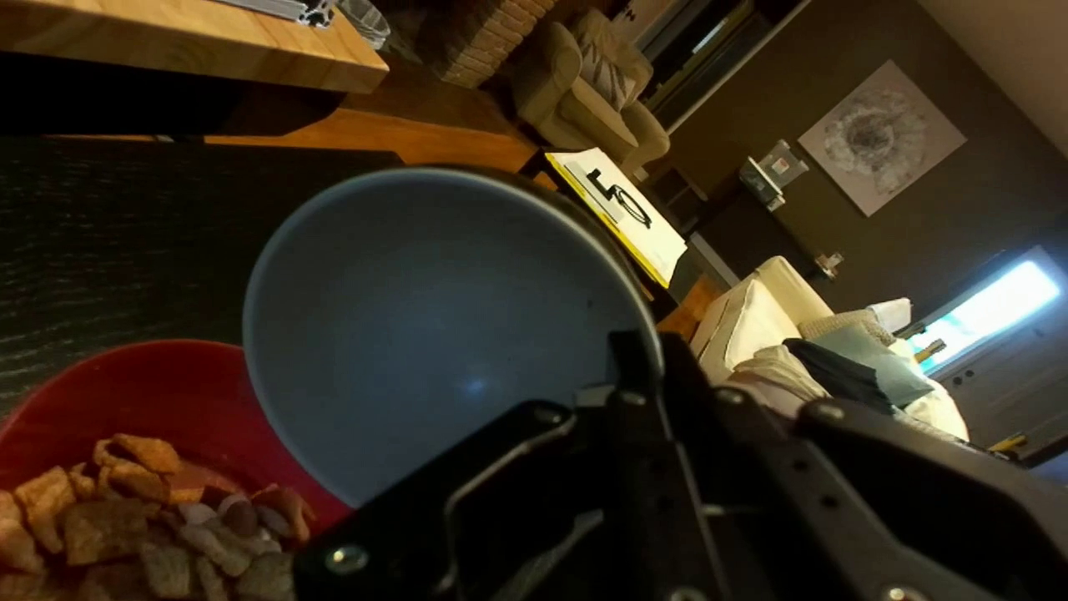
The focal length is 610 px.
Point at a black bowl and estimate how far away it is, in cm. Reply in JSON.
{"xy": [442, 325], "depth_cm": 20.0}
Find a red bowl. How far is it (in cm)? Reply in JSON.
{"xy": [159, 384], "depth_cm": 20.6}
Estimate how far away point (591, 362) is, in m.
0.189
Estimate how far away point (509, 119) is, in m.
4.081
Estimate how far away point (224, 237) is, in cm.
31.5
